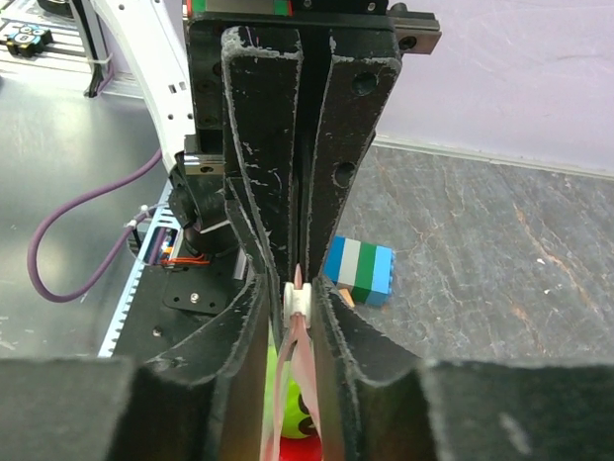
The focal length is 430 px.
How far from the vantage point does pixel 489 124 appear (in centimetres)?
72.5

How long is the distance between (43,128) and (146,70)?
323 mm

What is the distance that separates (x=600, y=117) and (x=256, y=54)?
0.768m

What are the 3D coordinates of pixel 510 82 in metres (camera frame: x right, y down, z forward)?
(0.312, -0.226, 0.662)

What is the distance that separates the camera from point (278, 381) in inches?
6.43

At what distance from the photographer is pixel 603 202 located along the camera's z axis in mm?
661

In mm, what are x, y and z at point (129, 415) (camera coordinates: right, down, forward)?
(-14, 14, 33)

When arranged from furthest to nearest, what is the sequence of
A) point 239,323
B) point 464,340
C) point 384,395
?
point 464,340 > point 239,323 > point 384,395

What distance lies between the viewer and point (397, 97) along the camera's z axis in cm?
70.1

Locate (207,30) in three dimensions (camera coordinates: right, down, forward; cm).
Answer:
(-2.8, -5.5, 11.7)

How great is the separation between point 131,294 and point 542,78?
652 millimetres

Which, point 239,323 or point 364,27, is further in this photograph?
point 364,27

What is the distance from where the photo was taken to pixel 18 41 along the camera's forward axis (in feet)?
2.315

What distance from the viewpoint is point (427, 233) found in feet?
1.898

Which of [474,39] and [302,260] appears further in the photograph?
[474,39]

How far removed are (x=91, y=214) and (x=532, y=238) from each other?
23.16 inches

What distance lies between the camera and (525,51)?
62.2cm

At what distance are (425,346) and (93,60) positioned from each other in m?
0.640

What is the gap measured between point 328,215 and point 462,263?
0.450 meters

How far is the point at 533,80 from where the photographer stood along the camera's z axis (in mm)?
655

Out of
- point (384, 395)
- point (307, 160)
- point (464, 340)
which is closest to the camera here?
point (384, 395)

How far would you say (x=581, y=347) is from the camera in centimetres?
50.3

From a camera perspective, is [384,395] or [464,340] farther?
[464,340]
